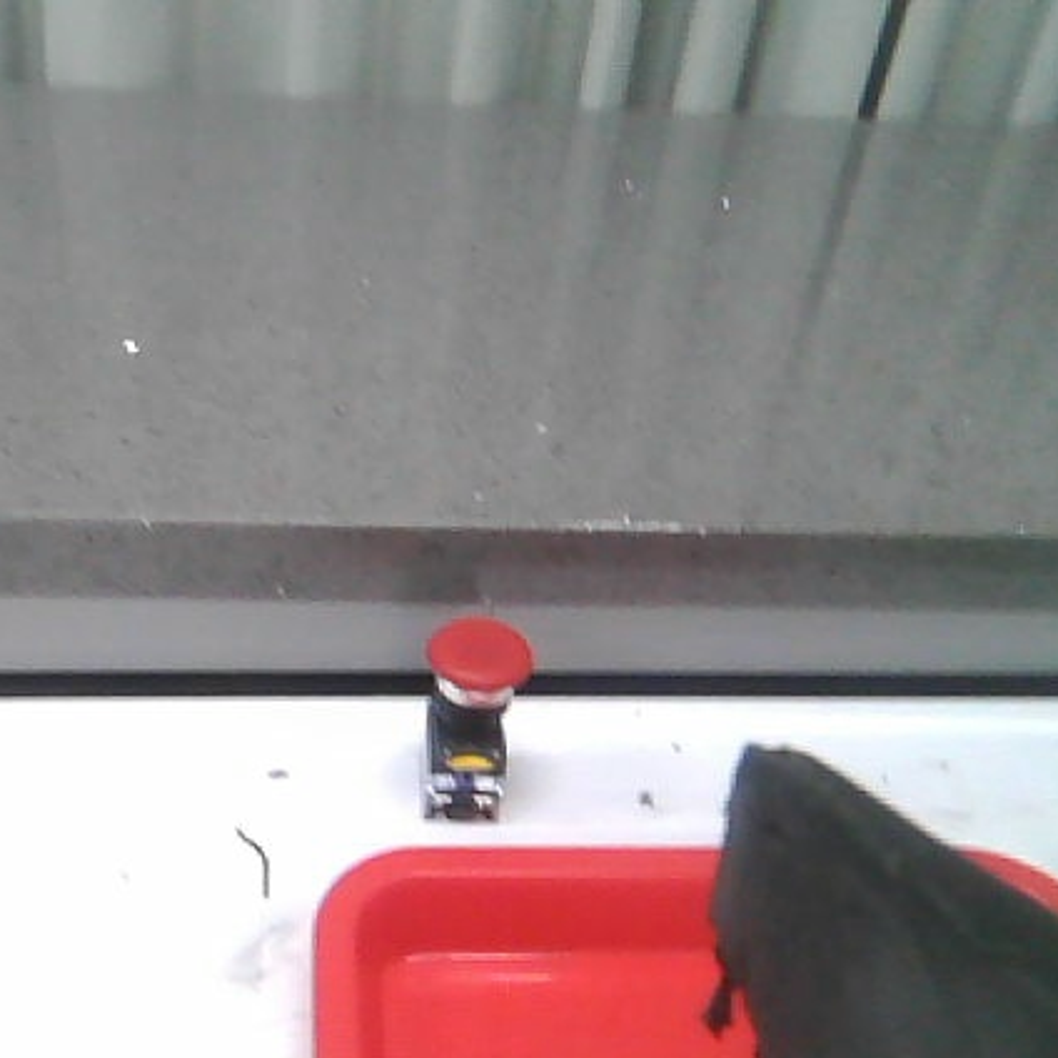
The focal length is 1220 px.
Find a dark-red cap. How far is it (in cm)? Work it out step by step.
Location: (482, 655)
Edge pixels: (427, 653), (532, 653)
Apparent span = 532 - 427 = 105 px
Real span ~ 3.9 cm
Distance = focal length * real span / apparent span = 1220 * 3.9 / 105 = 45.3 cm
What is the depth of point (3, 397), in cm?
55.5
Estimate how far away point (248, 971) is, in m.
0.42
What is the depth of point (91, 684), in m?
0.54
